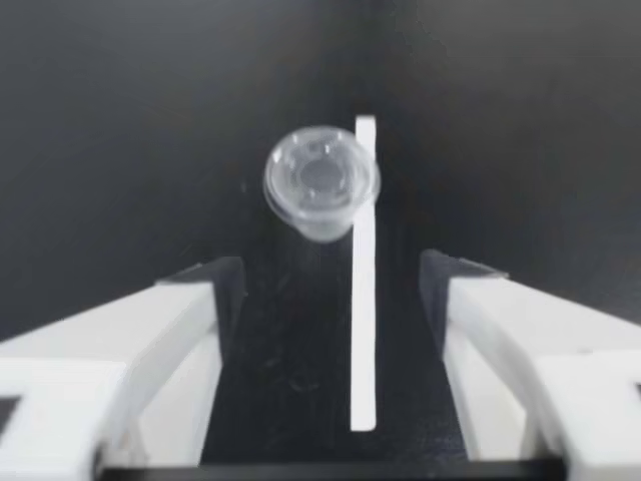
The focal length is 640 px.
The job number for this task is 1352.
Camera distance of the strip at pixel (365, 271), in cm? 26.0
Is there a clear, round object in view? Yes, a clear round object is in view.
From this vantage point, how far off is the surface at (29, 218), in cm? 27.4
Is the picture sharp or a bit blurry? The picture is a bit blurry, especially on the gripper fingers.
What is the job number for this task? Job number 1352
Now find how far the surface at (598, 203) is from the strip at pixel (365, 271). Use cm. 10.5
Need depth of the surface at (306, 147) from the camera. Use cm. 27.7
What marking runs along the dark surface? A straight white line
